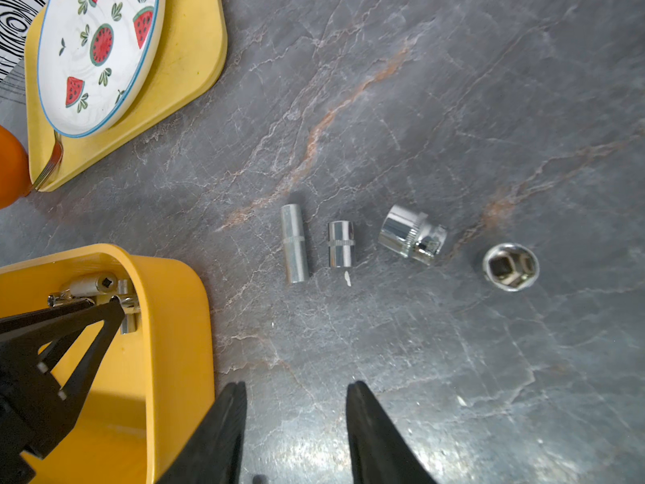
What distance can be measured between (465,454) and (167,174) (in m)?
0.28

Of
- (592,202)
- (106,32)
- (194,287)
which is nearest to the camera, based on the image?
(592,202)

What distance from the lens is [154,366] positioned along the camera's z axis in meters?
0.14

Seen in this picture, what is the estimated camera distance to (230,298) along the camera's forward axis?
0.664 feet

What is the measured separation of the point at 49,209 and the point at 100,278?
165mm

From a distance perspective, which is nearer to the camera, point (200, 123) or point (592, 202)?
point (592, 202)

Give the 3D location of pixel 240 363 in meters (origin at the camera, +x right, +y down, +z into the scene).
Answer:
(-0.062, 0.085, 0.196)

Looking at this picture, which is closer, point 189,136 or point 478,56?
point 478,56

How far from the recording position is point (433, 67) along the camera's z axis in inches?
6.41

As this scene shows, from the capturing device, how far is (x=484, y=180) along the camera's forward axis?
152mm

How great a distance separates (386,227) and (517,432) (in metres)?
0.11

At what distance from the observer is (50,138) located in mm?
300

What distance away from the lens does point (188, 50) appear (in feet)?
0.74

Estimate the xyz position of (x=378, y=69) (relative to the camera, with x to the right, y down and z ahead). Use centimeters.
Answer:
(3.4, -10.0, 17.3)

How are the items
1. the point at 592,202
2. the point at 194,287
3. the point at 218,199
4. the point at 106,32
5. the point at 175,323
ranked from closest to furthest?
the point at 592,202 < the point at 175,323 < the point at 194,287 < the point at 218,199 < the point at 106,32

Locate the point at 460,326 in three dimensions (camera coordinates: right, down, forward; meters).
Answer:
(0.072, 0.042, 0.152)

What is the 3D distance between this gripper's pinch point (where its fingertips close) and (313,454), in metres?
0.11

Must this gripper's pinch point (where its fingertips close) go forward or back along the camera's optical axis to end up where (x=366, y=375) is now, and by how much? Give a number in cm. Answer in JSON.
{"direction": "forward", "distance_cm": 7.1}

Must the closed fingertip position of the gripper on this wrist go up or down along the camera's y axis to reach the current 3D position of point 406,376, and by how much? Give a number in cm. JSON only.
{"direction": "down", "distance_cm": 2.0}

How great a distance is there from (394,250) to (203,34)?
0.748 ft

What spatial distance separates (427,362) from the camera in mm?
156

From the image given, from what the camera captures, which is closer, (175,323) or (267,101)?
(175,323)

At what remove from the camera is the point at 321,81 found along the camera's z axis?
7.34 inches

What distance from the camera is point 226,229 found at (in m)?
0.21

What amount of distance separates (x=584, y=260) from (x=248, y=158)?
200 mm

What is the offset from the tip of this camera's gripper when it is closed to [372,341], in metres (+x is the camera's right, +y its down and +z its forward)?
(0.039, 0.005, 0.071)
